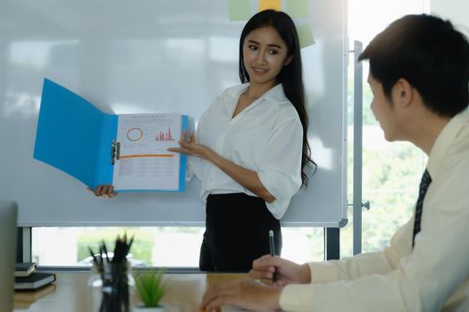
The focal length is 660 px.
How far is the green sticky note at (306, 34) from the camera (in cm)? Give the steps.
Edge pixels: (303, 24), (308, 46)
True size ≈ 10.2 cm
Apparent size = sqrt((308 - 303)^2 + (46 - 24)^2) = 23 px
Distance = focal length * true size / apparent size = 660 * 10.2 / 23 = 292.7 cm
